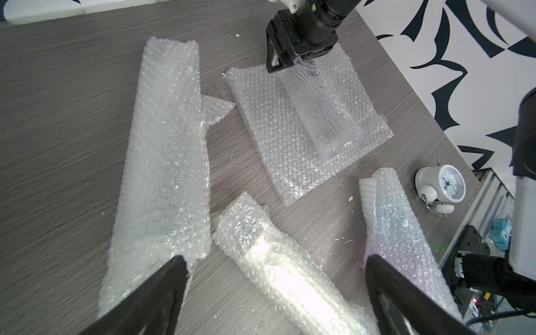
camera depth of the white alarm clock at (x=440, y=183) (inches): 14.8
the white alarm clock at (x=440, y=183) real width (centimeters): 10.3
